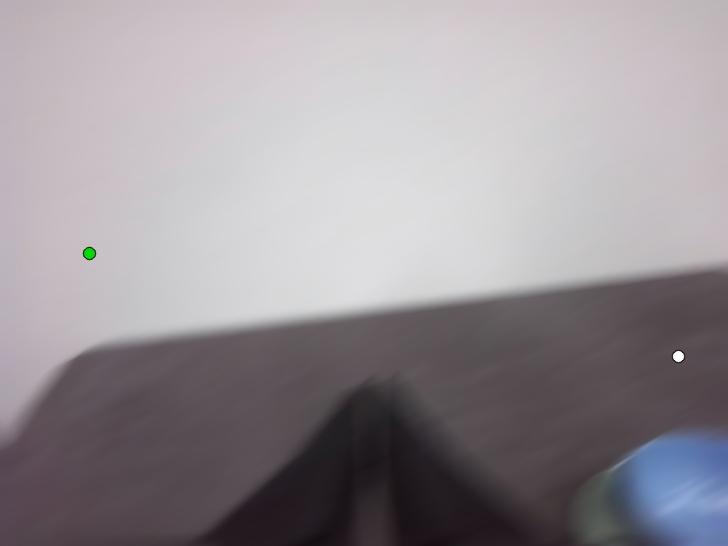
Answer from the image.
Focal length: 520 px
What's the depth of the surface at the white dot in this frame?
Approx. 63.9 centimetres
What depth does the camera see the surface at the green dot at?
Approx. 67.9 centimetres
